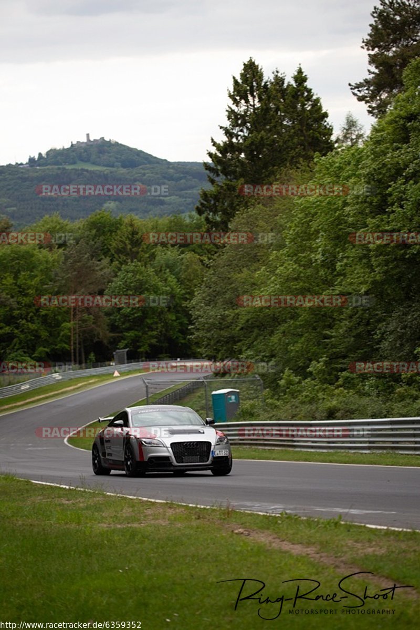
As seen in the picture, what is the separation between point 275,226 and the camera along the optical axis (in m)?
56.0

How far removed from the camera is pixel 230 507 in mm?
11398

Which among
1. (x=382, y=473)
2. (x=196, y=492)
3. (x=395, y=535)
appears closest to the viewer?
(x=395, y=535)

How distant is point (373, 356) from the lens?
40.4 meters

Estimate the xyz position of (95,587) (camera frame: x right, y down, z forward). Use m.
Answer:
(-0.84, 2.00, 6.64)

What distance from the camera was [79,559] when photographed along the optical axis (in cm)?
780

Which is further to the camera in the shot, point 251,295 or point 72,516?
point 251,295

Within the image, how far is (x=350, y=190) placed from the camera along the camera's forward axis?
122ft

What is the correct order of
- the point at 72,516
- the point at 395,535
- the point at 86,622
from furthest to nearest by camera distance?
1. the point at 72,516
2. the point at 395,535
3. the point at 86,622

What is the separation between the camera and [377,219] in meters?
33.1

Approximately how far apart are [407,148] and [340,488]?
21.1 meters

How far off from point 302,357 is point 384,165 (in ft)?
48.5

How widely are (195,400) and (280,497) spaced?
34.7 meters

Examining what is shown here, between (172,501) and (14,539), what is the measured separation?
3487 mm

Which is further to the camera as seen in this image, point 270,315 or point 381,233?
point 270,315

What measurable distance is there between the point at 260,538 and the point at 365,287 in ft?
87.8

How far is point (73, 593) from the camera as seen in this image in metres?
6.55

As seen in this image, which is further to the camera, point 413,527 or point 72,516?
point 72,516

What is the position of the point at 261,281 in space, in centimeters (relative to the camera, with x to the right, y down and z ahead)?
(291, -189, 5103)

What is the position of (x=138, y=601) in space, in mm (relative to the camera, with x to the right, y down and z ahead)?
(-485, 1952, 6184)

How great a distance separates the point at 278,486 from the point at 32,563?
24.3 feet

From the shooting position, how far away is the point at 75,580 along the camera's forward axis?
276 inches

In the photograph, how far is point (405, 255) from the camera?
108ft
